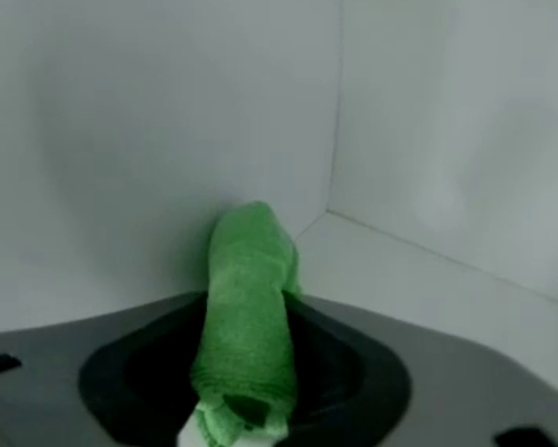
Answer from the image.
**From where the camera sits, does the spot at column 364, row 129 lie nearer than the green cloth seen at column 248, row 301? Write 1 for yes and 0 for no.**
0

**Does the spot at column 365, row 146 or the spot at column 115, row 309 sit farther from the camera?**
The spot at column 365, row 146 is farther.

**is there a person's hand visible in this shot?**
No, there's no hand in view.

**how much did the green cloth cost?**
Can't tell the cloth's price from the photo.

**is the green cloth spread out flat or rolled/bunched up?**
rolled/bunched up

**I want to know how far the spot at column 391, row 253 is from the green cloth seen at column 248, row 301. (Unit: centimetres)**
approx 14 cm

